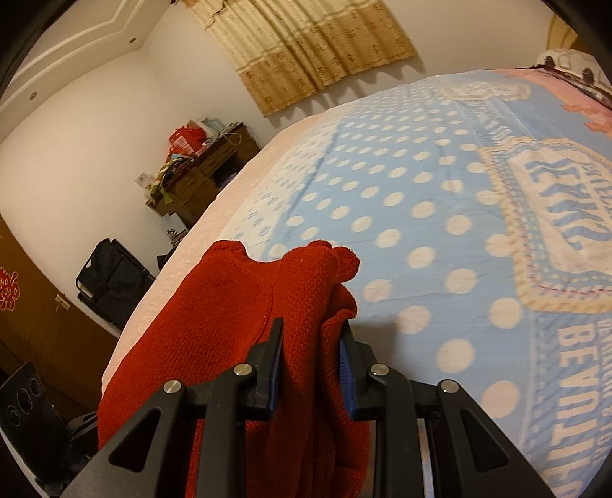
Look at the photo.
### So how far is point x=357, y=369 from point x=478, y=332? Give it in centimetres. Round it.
14

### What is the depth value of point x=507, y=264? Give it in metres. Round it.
0.16

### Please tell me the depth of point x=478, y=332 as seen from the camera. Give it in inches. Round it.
6

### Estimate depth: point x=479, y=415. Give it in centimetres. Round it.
5

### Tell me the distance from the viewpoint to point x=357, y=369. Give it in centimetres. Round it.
8

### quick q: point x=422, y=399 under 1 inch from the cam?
nope

